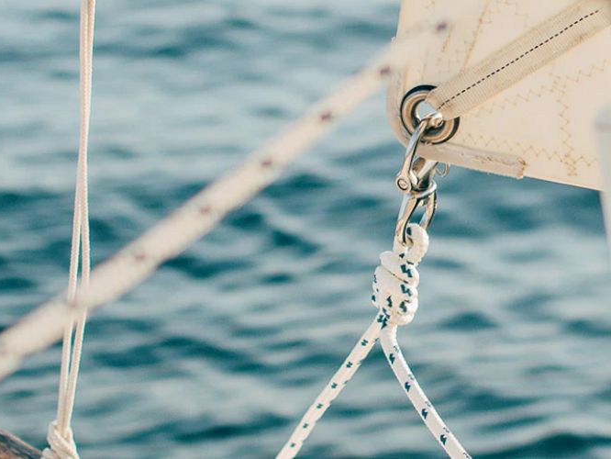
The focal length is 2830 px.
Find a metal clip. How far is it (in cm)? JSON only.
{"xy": [416, 182], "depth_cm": 213.0}
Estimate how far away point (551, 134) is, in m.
2.075
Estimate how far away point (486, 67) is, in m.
2.002
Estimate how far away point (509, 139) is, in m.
2.081
